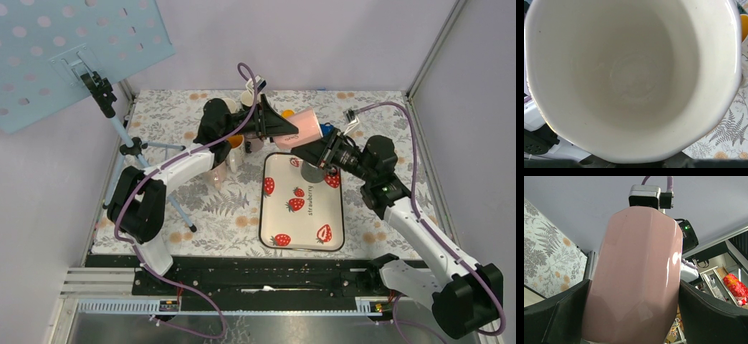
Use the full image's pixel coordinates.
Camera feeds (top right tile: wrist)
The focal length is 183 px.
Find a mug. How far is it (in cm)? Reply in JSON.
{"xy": [628, 76], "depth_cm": 13.4}
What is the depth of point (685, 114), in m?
0.102
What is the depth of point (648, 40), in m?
0.125
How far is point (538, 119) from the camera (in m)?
0.372
